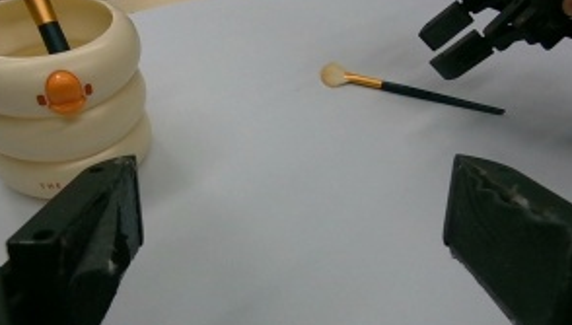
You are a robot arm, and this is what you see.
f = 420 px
(1) Checking: how far is the surface at [172, 267] from my camera right now, in cm? Answer in JSON.
Solution: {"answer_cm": 23.6}
(2) Determine the additional camera distance of the surface at [349, 71] over the surface at [314, 117]. I need it in cm. Answer in JSON.
Solution: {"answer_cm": 5.8}
(3) Would you say the surface at [454, 277] or the surface at [96, 300] is farther from the camera? Answer in JSON.
Solution: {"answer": "surface at [454, 277]"}
(4) Depth of the surface at [113, 30] from the viewer, in cm? Answer in JSON.
Solution: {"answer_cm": 22.6}
(5) What's the camera's distance to the surface at [487, 131], in cm? Answer in JSON.
Solution: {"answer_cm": 36.3}
(6) Measure the straight-line distance from the surface at [454, 277] to the surface at [349, 71]. I need it in cm. Answer in JSON.
Solution: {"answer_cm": 22.4}
